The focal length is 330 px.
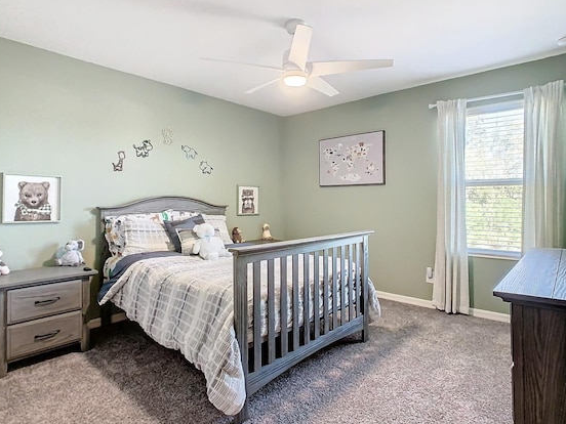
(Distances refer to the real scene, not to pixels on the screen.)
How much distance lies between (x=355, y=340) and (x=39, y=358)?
2437mm

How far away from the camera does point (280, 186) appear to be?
195 inches

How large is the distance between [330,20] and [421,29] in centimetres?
71

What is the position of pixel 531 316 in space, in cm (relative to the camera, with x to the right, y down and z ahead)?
(75, 32, 100)

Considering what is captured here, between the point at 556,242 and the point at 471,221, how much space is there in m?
0.72

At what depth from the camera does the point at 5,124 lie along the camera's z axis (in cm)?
254

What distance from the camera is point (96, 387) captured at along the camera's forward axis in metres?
2.05

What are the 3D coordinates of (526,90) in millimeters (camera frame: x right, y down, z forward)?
(2196, -1098, 2937)

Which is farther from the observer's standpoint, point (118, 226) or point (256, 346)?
point (118, 226)

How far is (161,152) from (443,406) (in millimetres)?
3282

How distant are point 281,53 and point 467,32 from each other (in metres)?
1.45

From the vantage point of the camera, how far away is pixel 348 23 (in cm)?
230

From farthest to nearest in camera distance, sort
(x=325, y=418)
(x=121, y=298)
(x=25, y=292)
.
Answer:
(x=121, y=298) > (x=25, y=292) > (x=325, y=418)

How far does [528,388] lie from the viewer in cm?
101

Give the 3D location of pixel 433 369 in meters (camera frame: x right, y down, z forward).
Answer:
(1.03, 1.08, 2.28)

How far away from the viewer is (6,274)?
2.43 m

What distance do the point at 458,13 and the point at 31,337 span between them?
3711mm

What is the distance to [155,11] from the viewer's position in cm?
216

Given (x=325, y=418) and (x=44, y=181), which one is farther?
(x=44, y=181)

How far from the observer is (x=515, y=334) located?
1030 millimetres

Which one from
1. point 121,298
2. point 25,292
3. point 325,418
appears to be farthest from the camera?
point 121,298

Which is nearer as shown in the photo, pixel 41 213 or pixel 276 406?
pixel 276 406

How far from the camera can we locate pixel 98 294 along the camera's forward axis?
2895 mm
